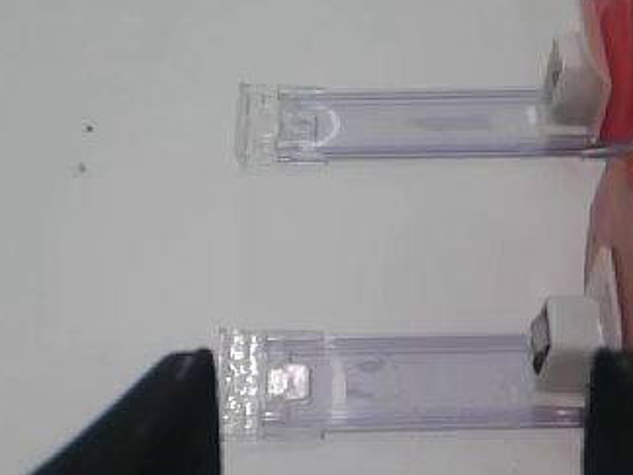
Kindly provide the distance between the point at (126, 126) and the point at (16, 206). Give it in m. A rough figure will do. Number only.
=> 0.06
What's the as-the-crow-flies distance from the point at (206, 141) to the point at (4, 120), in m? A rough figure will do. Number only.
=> 0.09
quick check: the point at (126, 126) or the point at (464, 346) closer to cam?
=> point at (464, 346)
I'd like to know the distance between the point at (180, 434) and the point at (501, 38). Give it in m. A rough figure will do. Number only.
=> 0.36
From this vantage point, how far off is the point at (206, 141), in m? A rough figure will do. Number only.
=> 0.42
